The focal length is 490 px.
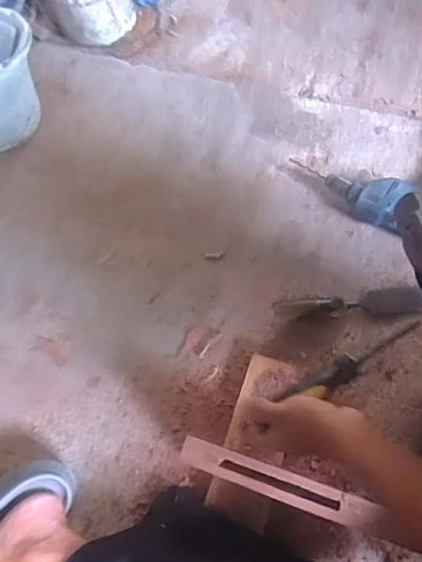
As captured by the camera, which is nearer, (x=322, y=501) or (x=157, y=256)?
(x=322, y=501)

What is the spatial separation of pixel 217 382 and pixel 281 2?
0.919 metres

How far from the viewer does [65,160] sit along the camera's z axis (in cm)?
98.9

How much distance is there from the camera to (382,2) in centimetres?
105.0

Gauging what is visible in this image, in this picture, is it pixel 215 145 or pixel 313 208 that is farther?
pixel 215 145

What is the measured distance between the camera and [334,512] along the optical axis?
52.9 cm

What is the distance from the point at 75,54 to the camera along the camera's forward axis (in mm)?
1117

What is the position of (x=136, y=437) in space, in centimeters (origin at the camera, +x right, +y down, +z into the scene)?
(-9.7, 21.8, 74.6)

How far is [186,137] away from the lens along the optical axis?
950 millimetres

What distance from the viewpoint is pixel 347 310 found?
72.9 cm

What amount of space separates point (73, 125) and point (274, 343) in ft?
2.052

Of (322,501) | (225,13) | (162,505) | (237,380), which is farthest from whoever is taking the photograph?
(225,13)

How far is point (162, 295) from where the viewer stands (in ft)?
2.681

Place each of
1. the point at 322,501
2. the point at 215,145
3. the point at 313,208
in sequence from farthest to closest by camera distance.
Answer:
the point at 215,145, the point at 313,208, the point at 322,501

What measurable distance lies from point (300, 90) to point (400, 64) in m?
0.230

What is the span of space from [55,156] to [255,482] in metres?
0.722

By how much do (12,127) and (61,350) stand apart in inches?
17.86

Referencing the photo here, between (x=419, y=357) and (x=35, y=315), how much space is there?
0.606 metres

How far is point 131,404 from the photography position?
0.766 m

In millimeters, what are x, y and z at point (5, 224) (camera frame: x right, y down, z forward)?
(-355, -107, 950)

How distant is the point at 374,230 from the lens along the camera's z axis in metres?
0.784

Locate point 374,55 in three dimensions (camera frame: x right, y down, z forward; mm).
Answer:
(357, -495, 992)
